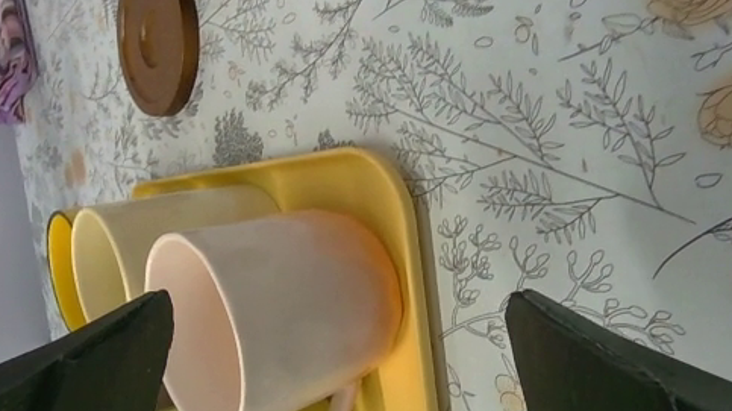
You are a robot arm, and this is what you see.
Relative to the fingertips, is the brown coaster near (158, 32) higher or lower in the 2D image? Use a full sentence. The brown coaster near (158, 32) is higher in the 2D image.
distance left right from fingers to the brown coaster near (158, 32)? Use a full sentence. The left/right displacement of the brown coaster near (158, 32) relative to the tool tip is 12.6 cm to the left.
